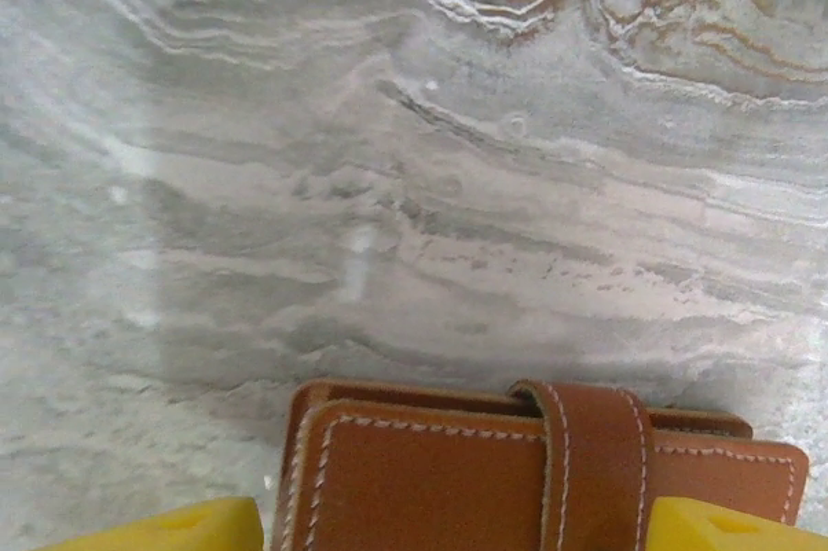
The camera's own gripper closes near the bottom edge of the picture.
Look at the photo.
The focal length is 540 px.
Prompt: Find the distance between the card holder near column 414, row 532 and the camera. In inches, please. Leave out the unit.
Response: 3.4

